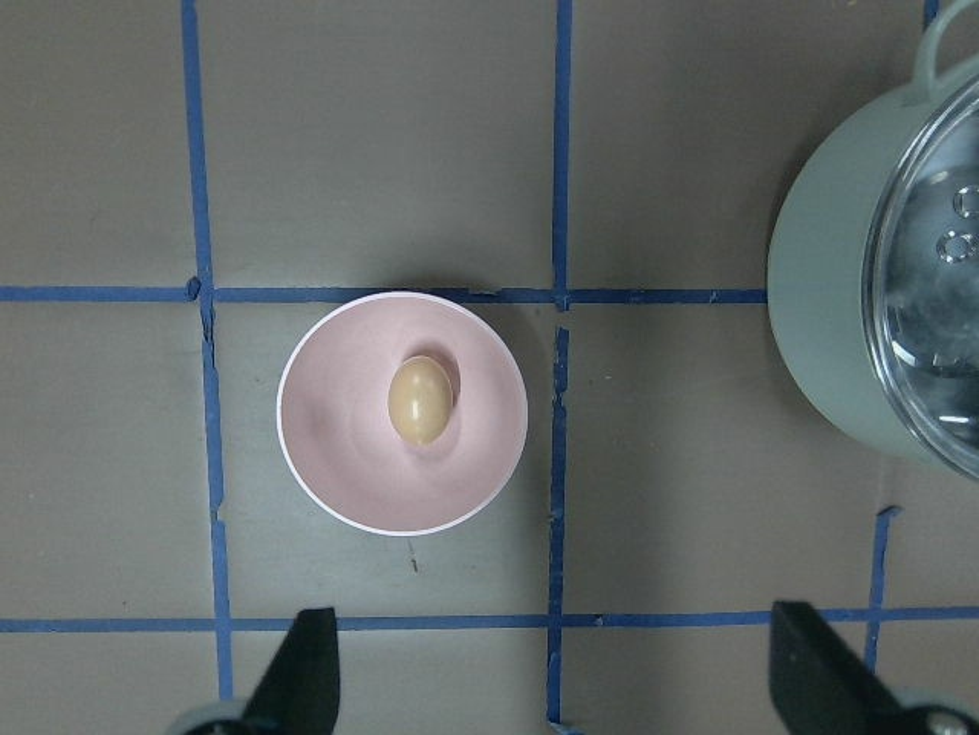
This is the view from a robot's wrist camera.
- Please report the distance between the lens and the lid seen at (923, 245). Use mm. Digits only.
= 443
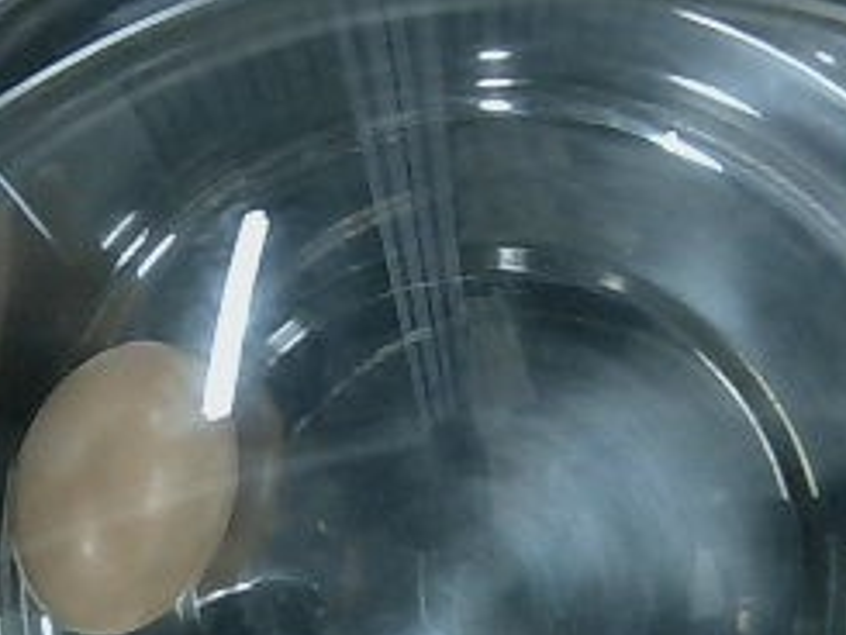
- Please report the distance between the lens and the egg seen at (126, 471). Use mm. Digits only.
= 257
